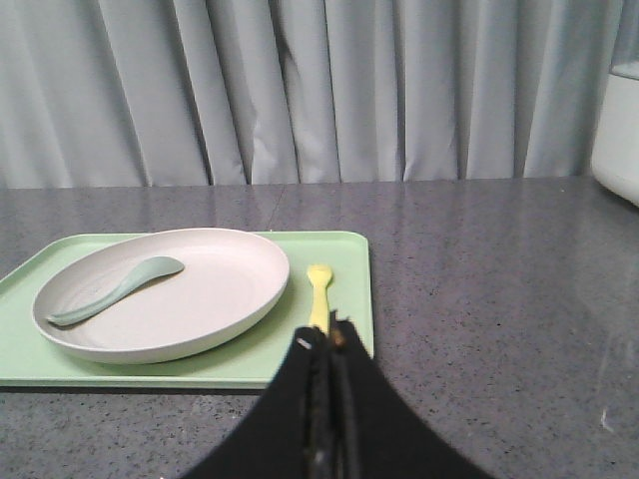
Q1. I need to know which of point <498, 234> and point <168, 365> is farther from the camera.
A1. point <498, 234>

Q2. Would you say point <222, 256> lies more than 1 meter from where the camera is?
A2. no

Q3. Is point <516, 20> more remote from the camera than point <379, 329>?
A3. yes

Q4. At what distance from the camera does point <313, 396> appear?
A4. 0.083 meters

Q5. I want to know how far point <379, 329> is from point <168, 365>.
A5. 0.174 meters

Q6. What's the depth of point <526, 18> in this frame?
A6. 0.702 meters

